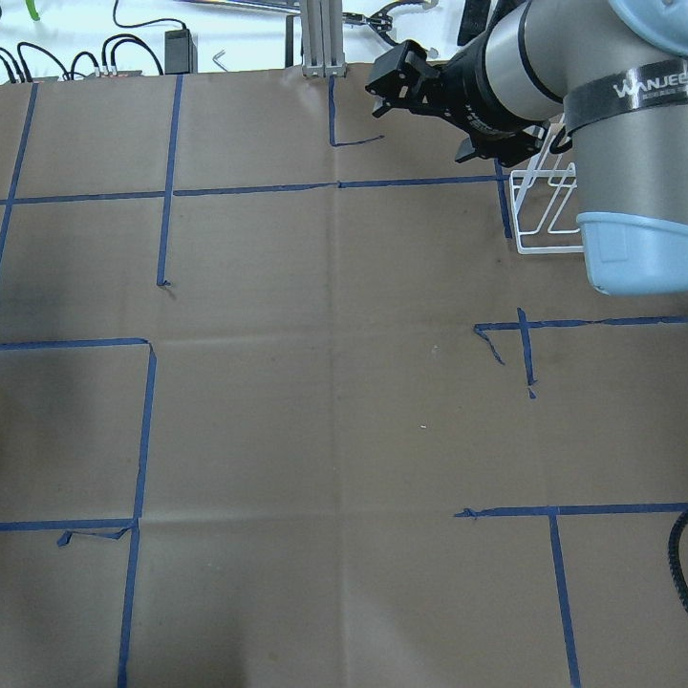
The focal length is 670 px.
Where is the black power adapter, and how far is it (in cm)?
(181, 52), 119.7 cm
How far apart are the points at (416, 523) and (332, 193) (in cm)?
48.4
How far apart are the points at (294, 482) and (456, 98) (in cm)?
48.7
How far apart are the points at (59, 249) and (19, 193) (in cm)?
12.6
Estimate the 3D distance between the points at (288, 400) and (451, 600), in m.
0.30
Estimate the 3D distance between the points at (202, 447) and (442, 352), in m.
0.33
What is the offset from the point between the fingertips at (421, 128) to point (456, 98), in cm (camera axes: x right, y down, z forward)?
0.4, 2.3, -13.7
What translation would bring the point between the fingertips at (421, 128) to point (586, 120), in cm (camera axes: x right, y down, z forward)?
5.1, 7.9, -25.9
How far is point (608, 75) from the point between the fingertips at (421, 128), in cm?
28.7
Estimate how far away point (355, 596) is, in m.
0.75
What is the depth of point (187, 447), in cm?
83.1
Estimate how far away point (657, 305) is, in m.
0.87
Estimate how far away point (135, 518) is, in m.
0.80
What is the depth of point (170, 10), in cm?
127.4
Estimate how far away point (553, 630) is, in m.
0.72
